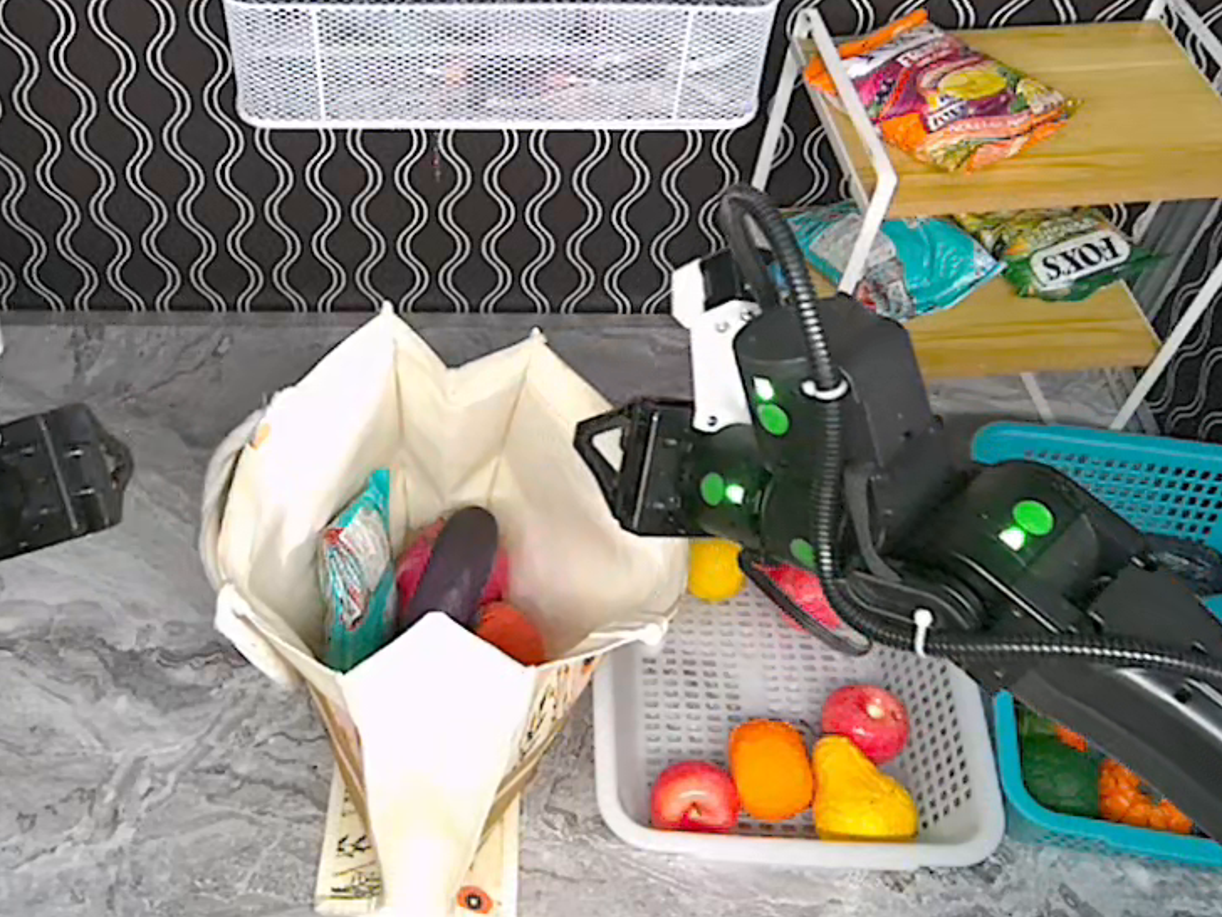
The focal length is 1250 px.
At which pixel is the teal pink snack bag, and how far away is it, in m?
(358, 551), 0.876 m
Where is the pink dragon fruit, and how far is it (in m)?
(415, 553), 0.966 m
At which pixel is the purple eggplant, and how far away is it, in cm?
(467, 543), 93.2 cm
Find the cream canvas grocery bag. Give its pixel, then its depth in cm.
(420, 748), 70.5 cm
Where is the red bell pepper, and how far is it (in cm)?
(496, 623), 89.3 cm
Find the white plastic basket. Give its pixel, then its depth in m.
(685, 696), 0.973 m
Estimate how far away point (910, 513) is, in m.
0.517
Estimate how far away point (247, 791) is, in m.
0.929
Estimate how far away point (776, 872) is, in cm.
89.7
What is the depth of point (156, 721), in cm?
96.6
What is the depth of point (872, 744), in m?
0.895
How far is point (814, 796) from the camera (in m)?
0.881
